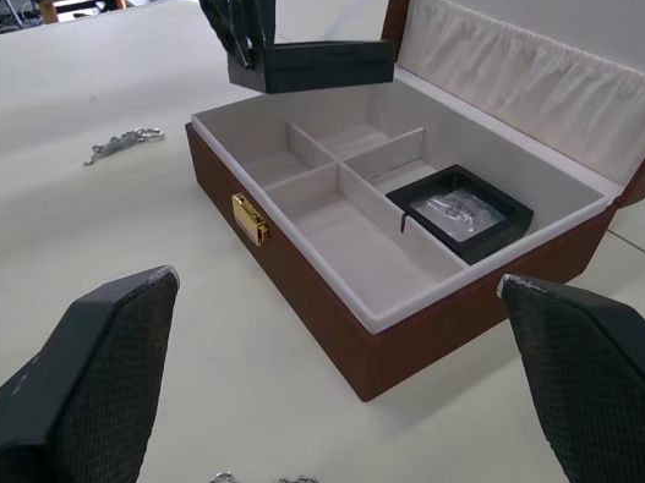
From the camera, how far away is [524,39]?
1.026 feet

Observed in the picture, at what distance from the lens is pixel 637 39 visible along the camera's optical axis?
0.26m

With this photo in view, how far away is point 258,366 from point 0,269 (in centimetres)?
18.9

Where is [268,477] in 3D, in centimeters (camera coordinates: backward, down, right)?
(-20.8, 10.4, -2.4)

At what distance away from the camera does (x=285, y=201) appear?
320 mm

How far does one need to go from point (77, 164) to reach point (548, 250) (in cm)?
35.6

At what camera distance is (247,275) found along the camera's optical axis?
0.970 feet

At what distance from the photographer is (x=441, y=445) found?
21.9cm

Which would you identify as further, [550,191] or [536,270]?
[550,191]

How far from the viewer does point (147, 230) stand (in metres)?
0.33

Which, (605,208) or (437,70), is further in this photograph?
(437,70)

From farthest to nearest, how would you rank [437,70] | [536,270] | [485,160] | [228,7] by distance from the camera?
[437,70] > [485,160] > [536,270] > [228,7]

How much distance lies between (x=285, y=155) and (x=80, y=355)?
0.33 metres

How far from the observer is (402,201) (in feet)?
1.02

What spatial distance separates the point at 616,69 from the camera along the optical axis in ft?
0.89

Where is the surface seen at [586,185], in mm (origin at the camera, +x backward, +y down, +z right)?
(-271, -31, 148)

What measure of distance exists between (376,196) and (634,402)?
24.8cm

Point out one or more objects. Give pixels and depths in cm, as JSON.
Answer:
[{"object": "white dividers", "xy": [334, 174], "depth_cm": 33.3}]
